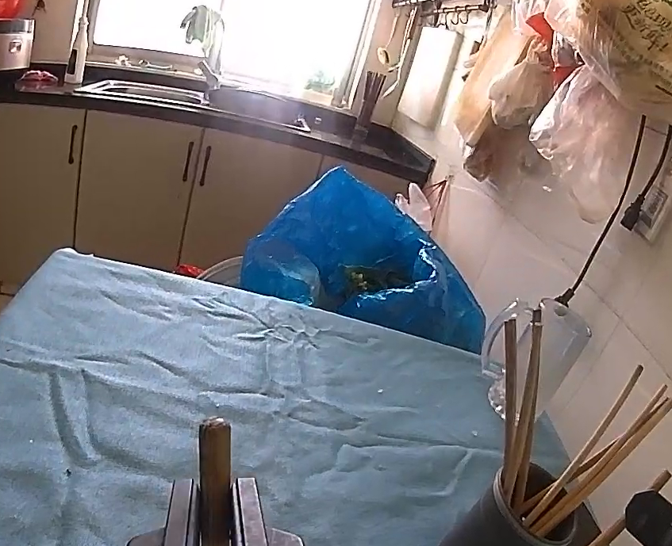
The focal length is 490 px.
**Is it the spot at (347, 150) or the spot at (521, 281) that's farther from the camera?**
The spot at (347, 150)

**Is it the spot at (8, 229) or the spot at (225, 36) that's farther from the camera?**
The spot at (225, 36)

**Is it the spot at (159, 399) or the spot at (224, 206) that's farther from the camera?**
The spot at (224, 206)

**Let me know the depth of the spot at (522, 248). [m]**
1.00 m

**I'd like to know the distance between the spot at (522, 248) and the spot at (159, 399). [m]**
0.84 m

